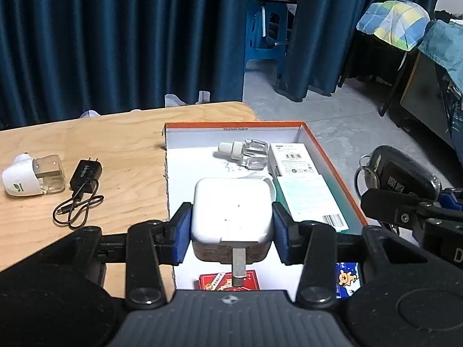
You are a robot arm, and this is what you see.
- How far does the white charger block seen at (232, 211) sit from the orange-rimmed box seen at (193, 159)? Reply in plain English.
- 317 millimetres
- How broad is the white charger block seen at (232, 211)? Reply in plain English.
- Around 38 millimetres across.
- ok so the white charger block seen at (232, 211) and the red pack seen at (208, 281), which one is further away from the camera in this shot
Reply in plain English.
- The red pack, by depth.
